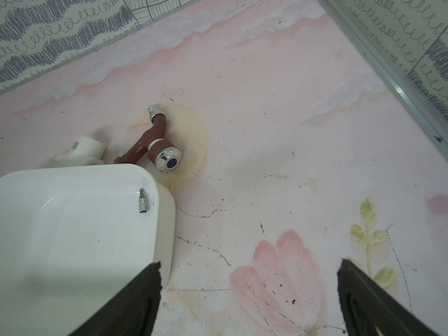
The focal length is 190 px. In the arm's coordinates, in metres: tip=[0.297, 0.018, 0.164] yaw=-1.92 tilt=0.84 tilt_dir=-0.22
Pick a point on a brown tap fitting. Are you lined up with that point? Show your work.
Brown tap fitting: pixel (164, 154)
Spot straight below the gripper: (264, 254)
Offset right in the picture ≈ -0.128 m
Offset up in the picture ≈ 0.113 m
Picture right, in the arm's axes = (cos(yaw), sin(yaw)) = (cos(-1.92), sin(-1.92)) = (-0.342, -0.940)
Picture up, in the arm's axes = (-sin(yaw), cos(yaw)) = (0.940, -0.342)
Move = offset right × picture right + offset up × picture up = -0.128 × (-0.342, -0.940) + 0.113 × (0.940, -0.342) = (0.150, 0.082) m
Target = tip + move = (0.297, 0.018) + (0.150, 0.082) = (0.447, 0.100) m
Distance to move = √(0.150² + 0.082²) = 0.171 m
Lined up (within 0.02 m)? 0.171 ≥ 0.02, so no
